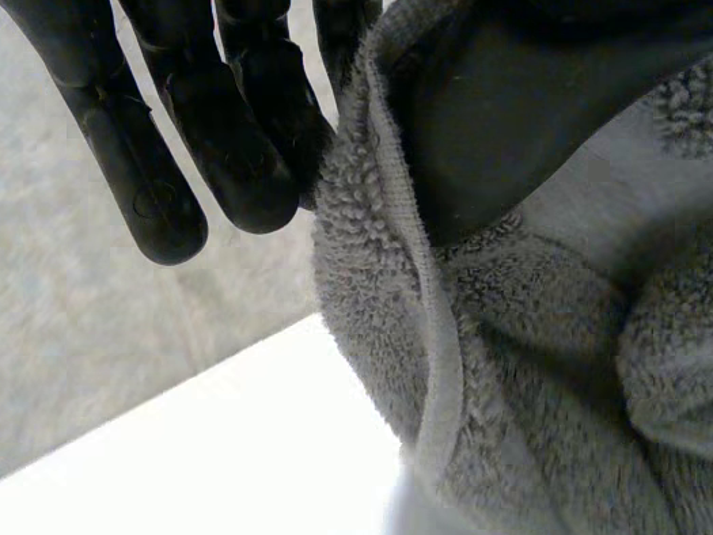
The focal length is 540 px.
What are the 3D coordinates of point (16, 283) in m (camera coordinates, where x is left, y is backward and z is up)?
(0.341, -0.516, -0.016)

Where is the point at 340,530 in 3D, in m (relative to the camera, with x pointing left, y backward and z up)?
(0.011, -0.359, -0.175)

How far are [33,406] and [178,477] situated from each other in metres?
0.200

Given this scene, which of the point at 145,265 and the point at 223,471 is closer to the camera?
the point at 223,471

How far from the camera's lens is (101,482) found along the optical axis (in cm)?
47.8

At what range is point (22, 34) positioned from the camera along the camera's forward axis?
49.6 centimetres

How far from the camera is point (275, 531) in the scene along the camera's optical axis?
0.372 metres

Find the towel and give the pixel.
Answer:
(395, 234)

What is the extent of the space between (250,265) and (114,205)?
0.180m

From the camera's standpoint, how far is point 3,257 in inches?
19.94

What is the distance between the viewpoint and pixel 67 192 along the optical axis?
1.757 ft

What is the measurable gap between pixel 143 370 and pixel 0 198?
236 mm

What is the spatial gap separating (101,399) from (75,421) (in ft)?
0.108

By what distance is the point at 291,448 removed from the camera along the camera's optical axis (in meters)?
0.455

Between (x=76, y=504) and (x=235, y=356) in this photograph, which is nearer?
(x=76, y=504)

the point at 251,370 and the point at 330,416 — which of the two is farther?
the point at 251,370

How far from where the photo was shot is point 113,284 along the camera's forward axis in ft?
1.881

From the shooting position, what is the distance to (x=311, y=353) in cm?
61.8
